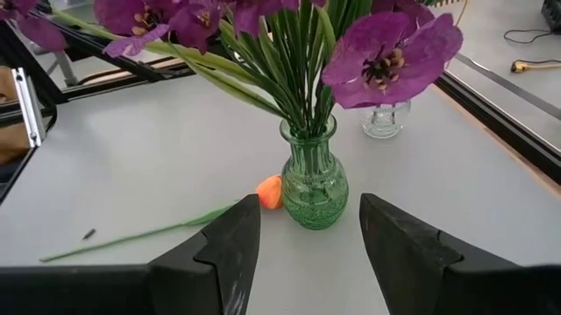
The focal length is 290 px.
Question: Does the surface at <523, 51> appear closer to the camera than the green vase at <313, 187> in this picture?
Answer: no

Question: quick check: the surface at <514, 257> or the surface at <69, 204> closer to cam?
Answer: the surface at <514, 257>

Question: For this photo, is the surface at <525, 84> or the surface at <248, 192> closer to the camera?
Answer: the surface at <248, 192>

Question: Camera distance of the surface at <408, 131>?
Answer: 42.3 cm

